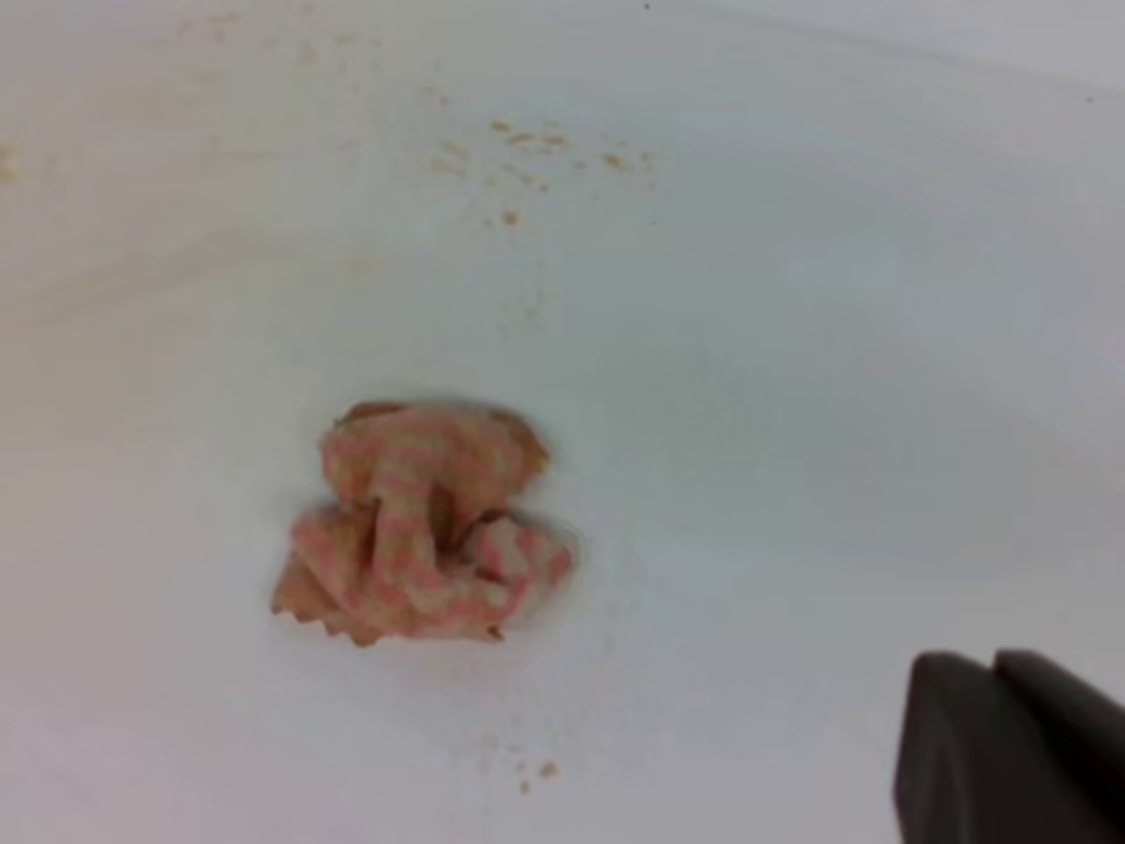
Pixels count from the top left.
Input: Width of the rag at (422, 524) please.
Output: 8.5 centimeters
